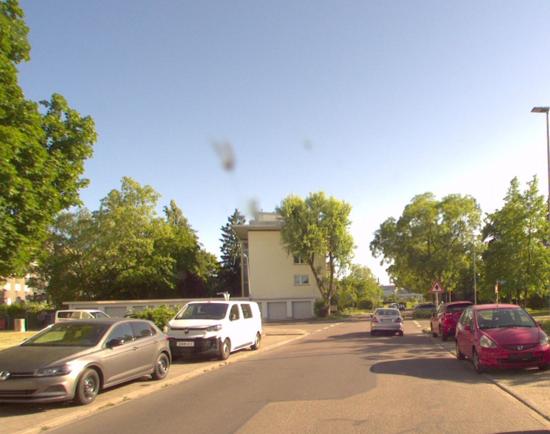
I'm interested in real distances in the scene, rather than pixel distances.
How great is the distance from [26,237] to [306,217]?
40827 millimetres

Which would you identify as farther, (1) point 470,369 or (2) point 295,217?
(2) point 295,217

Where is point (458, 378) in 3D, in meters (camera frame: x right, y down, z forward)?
(3.74, 3.23, 8.02)

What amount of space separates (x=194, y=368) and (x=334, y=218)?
42.7 m

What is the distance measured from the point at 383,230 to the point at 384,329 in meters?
26.0

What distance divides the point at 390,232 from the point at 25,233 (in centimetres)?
3666

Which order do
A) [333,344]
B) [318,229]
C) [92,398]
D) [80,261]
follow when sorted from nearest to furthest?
1. [92,398]
2. [333,344]
3. [318,229]
4. [80,261]

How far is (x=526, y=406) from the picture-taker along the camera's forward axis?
5.54 m

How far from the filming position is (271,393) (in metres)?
7.74

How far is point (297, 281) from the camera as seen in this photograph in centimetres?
5959

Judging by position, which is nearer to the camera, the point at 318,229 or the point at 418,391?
the point at 418,391

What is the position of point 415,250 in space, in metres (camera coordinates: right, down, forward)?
(16.70, 3.77, 49.68)

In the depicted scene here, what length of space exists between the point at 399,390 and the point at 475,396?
4.49 ft

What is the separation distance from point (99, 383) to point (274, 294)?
51394mm

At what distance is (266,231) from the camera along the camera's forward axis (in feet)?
199

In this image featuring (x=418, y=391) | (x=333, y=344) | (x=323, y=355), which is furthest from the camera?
(x=333, y=344)

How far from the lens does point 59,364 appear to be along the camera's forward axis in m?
7.76

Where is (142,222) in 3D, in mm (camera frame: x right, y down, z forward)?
(-15191, 1164, 58710)

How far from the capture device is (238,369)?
38.4ft

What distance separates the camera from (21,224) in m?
13.5

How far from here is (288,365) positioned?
1178 cm

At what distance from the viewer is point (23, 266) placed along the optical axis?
13831 millimetres
